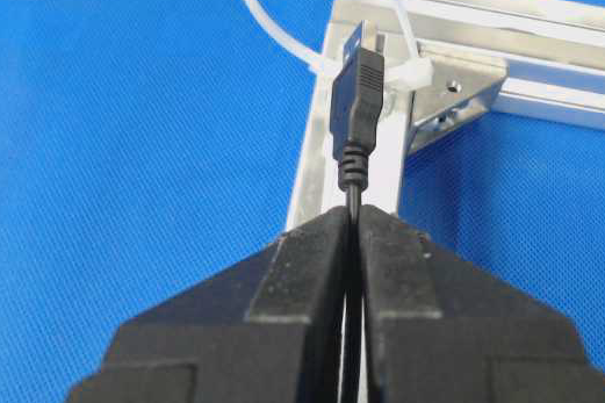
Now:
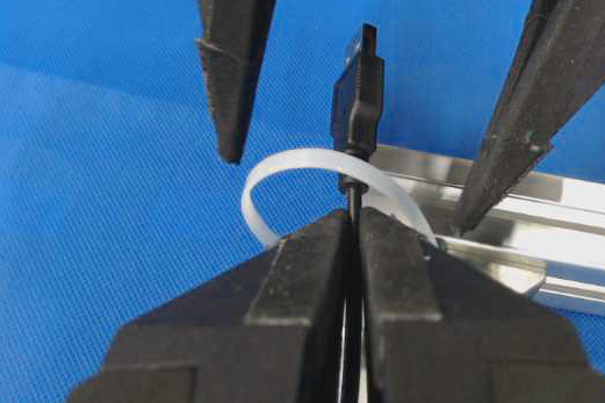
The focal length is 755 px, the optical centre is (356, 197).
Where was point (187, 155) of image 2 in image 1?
out of view
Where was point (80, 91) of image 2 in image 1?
out of view
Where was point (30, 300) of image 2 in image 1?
[50, 101]
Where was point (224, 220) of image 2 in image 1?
[221, 40]
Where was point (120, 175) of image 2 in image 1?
[126, 3]
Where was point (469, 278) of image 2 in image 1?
on the gripper
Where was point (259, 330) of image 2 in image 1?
on the gripper
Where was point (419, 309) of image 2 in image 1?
on the gripper
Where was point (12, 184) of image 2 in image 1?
[29, 8]
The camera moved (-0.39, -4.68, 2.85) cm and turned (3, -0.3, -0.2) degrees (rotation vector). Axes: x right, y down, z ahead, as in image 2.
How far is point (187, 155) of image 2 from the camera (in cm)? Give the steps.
Match in image 1: out of view, so can't triangulate
Estimated depth ≈ 24.3 cm
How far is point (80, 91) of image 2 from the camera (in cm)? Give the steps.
Match in image 1: out of view, so can't triangulate
Estimated depth ≈ 25.2 cm
